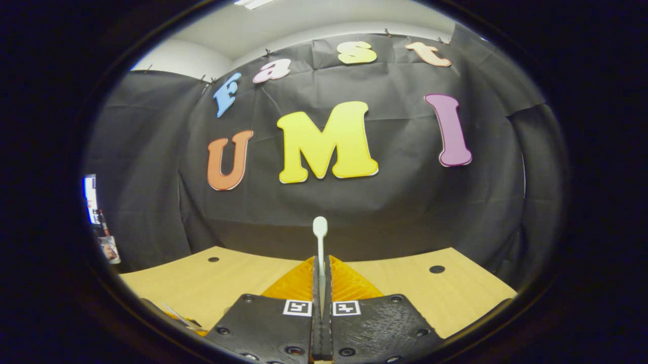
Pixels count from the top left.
**how far away is the spot at (285, 238) from the camera in this shot
A rough figure will do.**
Roughly 55 cm.

**Depth of the spot at (392, 144) from the viewer? A rough figure will do.**
Looks like 47 cm.

**What's the distance between the spot at (371, 155) and the spot at (392, 144)? A rough figure will do.**
It's about 8 cm.

**How far away from the viewer does the spot at (352, 137) sit? A rough figure will do.**
The depth is 50 cm.

**The spot at (371, 155) is how far from the camera? A rough figure will do.**
Roughly 48 cm from the viewpoint.

**What's the additional depth of the spot at (410, 161) compared with the spot at (302, 275)? A rough figure will do.**
Roughly 34 cm farther from the camera.

